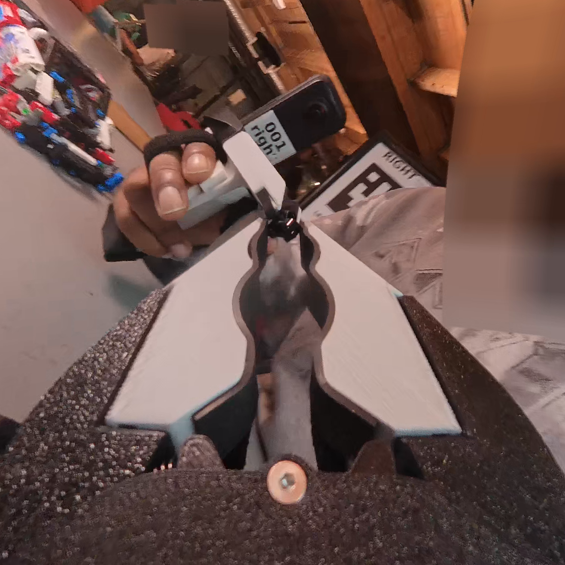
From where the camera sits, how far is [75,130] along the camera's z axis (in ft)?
1.048

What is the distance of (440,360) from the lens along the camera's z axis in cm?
7.7

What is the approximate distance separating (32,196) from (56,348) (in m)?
0.138

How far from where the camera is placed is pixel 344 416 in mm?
71

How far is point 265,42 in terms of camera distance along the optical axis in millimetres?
3583

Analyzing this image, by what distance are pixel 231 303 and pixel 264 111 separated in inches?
8.83

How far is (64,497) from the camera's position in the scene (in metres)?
0.056

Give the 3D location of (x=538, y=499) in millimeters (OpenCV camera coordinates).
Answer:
(40, 33, 56)

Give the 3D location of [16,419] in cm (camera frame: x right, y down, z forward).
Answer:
(-10.4, 5.3, 14.1)

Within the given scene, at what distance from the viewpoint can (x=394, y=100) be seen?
4265mm

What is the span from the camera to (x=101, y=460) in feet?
0.199

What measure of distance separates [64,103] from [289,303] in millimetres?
309

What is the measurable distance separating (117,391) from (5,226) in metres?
0.197

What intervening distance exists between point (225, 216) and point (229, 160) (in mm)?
54

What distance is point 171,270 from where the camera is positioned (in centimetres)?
32.6

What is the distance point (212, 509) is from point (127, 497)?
0.041 ft

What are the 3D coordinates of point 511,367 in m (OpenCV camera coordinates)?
(0.147, 0.053, 0.225)

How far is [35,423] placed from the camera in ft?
0.214
